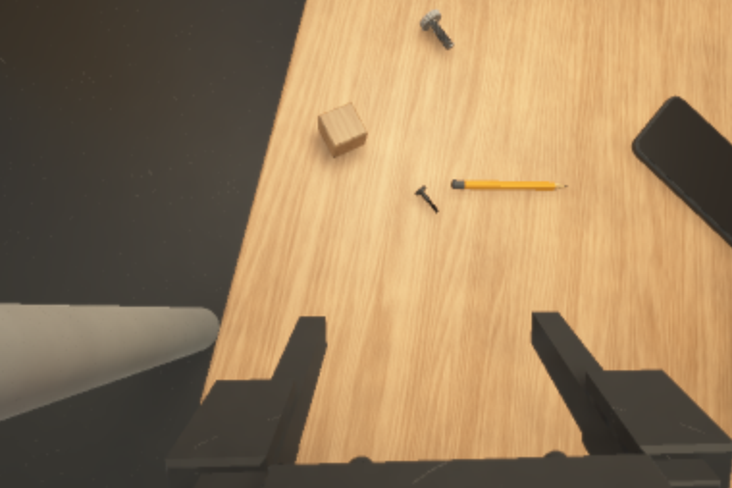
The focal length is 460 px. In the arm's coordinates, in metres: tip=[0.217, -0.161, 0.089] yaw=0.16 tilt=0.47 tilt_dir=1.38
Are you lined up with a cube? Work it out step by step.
Cube: pixel (341, 130)
Going straight down, the gripper lands at: (371, 318)
Offset right in the image ≈ -0.024 m
Offset up in the image ≈ 0.127 m
Image right, in the arm's axes = (cos(yaw), sin(yaw)) = (cos(0.16), sin(0.16)) = (0.987, 0.159)
Image up, in the arm's axes = (-sin(yaw), cos(yaw)) = (-0.159, 0.987)
Move = offset right · image right + offset up · image up = -0.024 · (0.987, 0.159) + 0.127 · (-0.159, 0.987) = (-0.044, 0.122) m
Target = tip + move = (0.217, -0.161) + (-0.044, 0.122) = (0.173, -0.039) m
Distance to move = √((-0.044)² + 0.122²) = 0.130 m
Lined up (within 0.02 m)? 0.130 ≥ 0.02, so no
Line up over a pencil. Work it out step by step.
Pencil: pixel (505, 186)
Going straight down, the gripper lands at: (371, 318)
Offset right in the image ≈ 0.103 m
Offset up in the image ≈ 0.096 m
Image right, in the arm's axes = (cos(yaw), sin(yaw)) = (cos(0.16), sin(0.16)) = (0.987, 0.159)
Image up, in the arm's axes = (-sin(yaw), cos(yaw)) = (-0.159, 0.987)
Move = offset right · image right + offset up · image up = 0.103 · (0.987, 0.159) + 0.096 · (-0.159, 0.987) = (0.086, 0.111) m
Target = tip + move = (0.217, -0.161) + (0.086, 0.111) = (0.303, -0.050) m
Distance to move = √(0.086² + 0.111²) = 0.140 m
Lined up before moving (within 0.02 m)? 0.140 ≥ 0.02, so no
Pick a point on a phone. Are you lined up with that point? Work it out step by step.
Phone: pixel (719, 184)
Going straight down, the gripper lands at: (371, 318)
Offset right in the image ≈ 0.296 m
Offset up in the image ≈ 0.103 m
Image right, in the arm's axes = (cos(yaw), sin(yaw)) = (cos(0.16), sin(0.16)) = (0.987, 0.159)
Image up, in the arm's axes = (-sin(yaw), cos(yaw)) = (-0.159, 0.987)
Move = offset right · image right + offset up · image up = 0.296 · (0.987, 0.159) + 0.103 · (-0.159, 0.987) = (0.276, 0.149) m
Target = tip + move = (0.217, -0.161) + (0.276, 0.149) = (0.493, -0.012) m
Distance to move = √(0.276² + 0.149²) = 0.314 m
Lined up (within 0.02 m)? 0.314 ≥ 0.02, so no
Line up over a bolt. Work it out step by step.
Bolt: pixel (436, 27)
Going straight down, the gripper lands at: (371, 318)
Offset right in the image ≈ 0.051 m
Offset up in the image ≈ 0.226 m
Image right, in the arm's axes = (cos(yaw), sin(yaw)) = (cos(0.16), sin(0.16)) = (0.987, 0.159)
Image up, in the arm's axes = (-sin(yaw), cos(yaw)) = (-0.159, 0.987)
Move = offset right · image right + offset up · image up = 0.051 · (0.987, 0.159) + 0.226 · (-0.159, 0.987) = (0.014, 0.231) m
Target = tip + move = (0.217, -0.161) + (0.014, 0.231) = (0.231, 0.070) m
Distance to move = √(0.014² + 0.231²) = 0.231 m
Lined up before moving (within 0.02 m)? 0.231 ≥ 0.02, so no
